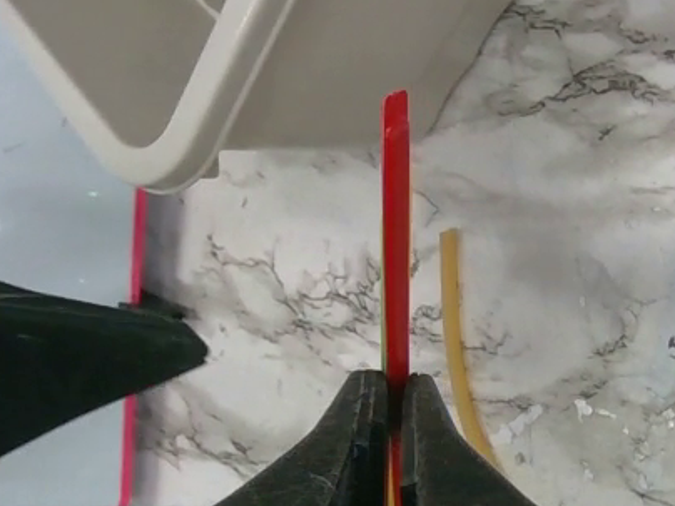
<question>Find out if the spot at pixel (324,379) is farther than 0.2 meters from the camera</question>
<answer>yes</answer>
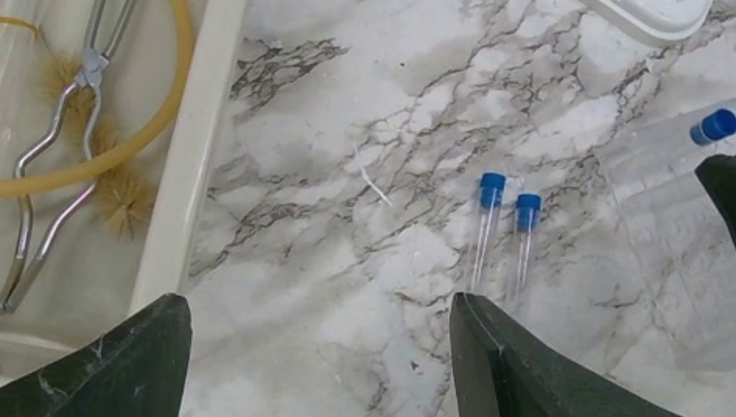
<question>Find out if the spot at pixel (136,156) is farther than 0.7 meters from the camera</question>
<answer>no</answer>
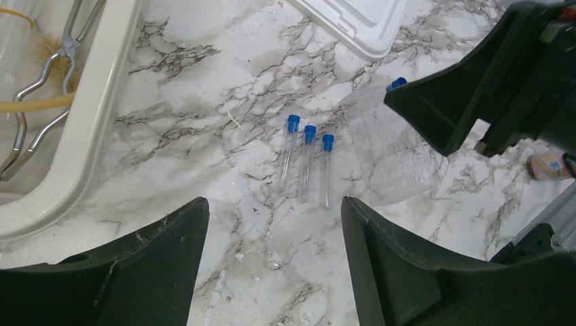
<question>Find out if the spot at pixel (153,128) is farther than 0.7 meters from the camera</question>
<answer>no</answer>
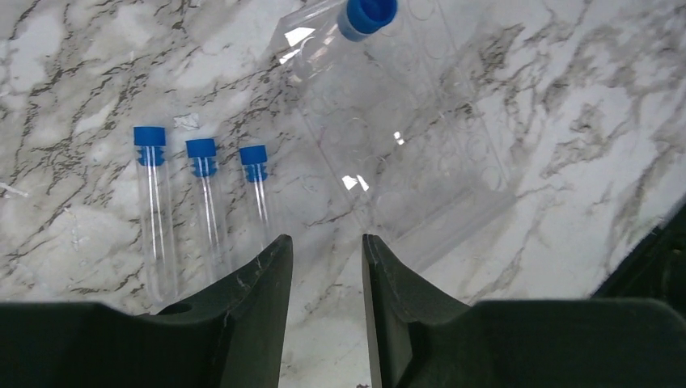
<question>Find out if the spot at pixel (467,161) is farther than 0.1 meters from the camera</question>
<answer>yes</answer>
